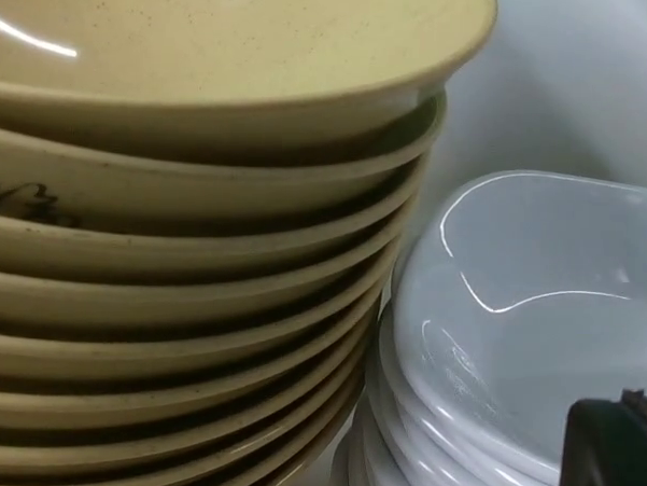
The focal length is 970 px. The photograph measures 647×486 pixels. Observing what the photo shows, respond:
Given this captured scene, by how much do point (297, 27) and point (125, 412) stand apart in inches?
6.56

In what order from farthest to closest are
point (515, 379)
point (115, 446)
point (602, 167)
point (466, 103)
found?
point (466, 103) → point (602, 167) → point (515, 379) → point (115, 446)

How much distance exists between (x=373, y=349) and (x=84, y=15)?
0.539 feet

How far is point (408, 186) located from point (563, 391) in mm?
76

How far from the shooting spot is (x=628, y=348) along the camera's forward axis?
11.72 inches

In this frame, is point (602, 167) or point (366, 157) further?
point (602, 167)

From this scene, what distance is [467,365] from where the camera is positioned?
10.42 inches

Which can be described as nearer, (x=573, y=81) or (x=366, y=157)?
(x=366, y=157)

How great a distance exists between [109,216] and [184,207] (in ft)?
0.052

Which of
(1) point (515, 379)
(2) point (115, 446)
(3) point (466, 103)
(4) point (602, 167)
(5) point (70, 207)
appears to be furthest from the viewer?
(3) point (466, 103)

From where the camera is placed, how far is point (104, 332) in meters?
0.216

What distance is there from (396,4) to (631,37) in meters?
0.151

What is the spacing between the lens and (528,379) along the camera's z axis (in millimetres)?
279

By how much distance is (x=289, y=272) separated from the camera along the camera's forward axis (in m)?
0.232

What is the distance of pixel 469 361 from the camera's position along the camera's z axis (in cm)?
26.7

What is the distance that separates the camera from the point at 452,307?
280 millimetres

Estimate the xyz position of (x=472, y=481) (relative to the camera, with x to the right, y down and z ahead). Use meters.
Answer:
(0.038, 0.061, 0.253)

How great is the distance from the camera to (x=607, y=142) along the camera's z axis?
42.4 centimetres

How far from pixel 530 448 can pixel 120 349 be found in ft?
0.335

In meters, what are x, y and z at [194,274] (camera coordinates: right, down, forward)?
(-0.029, 0.007, 0.217)

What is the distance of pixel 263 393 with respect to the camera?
0.259 m

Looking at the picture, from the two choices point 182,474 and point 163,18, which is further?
point 163,18

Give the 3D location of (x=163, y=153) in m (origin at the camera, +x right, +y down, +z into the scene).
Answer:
(-0.033, -0.018, 0.198)
